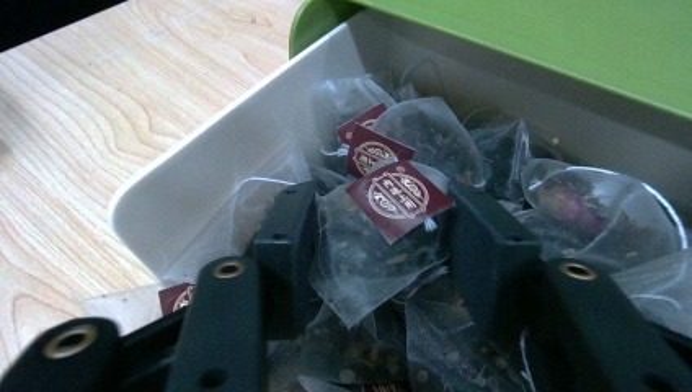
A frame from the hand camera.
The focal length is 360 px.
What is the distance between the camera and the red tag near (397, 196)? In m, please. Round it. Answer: It's about 0.08 m away.
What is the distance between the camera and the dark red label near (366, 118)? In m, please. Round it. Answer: It's about 0.12 m away.
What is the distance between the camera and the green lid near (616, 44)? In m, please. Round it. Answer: It's about 0.10 m away.
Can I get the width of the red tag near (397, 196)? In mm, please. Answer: Something like 17 mm.
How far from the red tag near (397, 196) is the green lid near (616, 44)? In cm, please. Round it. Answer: Around 8 cm.
